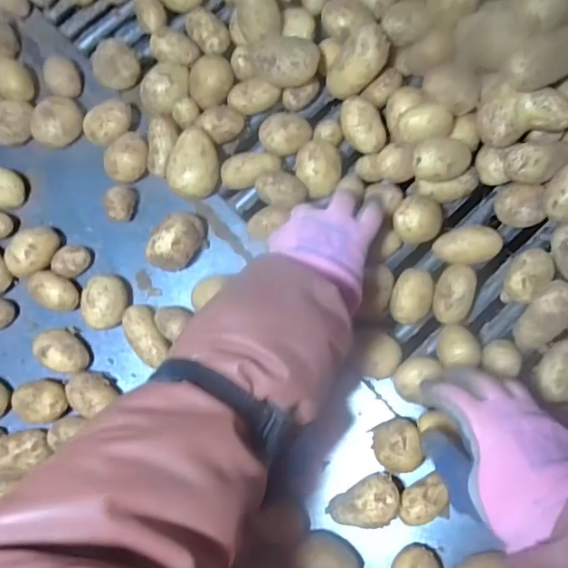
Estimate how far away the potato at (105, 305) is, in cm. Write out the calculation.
Endpoints: (105, 274), (105, 329)
Physical size ≈ 5.6 cm
Apparent size = 329 - 274 = 55 px
Focal length ≈ 510 px
Distance = focal length × physical size / apparent size = 510 × 5.6 / 55 = 51.9 cm
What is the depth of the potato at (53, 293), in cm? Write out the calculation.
Endpoints: (28, 280), (78, 304)
Physical size ≈ 5.8 cm
Apparent size = √((78 - 28)² + (304 - 280)²) = 55 px
Distance = focal length × physical size / apparent size = 510 × 5.8 / 55 = 53.8 cm
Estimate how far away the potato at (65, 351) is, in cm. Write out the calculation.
Endpoints: (32, 352), (90, 352)
Physical size ≈ 5.8 cm
Apparent size = 90 - 32 = 58 px
Distance = focal length × physical size / apparent size = 510 × 5.8 / 58 = 51.0 cm
